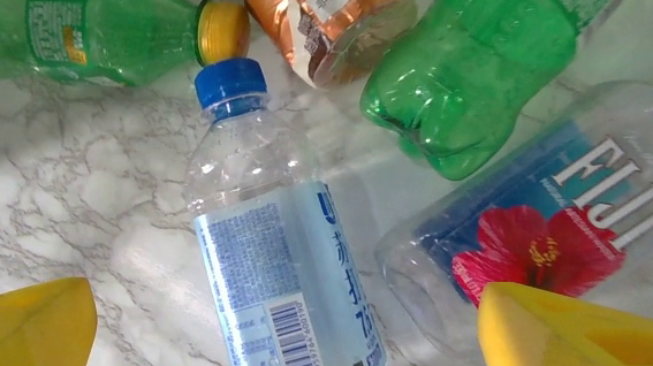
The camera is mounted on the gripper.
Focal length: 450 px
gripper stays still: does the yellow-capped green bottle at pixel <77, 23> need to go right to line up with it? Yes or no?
Yes.
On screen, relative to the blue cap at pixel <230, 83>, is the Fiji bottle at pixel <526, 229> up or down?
Down.
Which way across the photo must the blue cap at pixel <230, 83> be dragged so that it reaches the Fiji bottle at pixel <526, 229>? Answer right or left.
Right.
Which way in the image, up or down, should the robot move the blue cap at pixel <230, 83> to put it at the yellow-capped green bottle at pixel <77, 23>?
Up.
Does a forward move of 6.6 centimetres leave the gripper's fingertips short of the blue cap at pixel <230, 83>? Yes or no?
Yes.
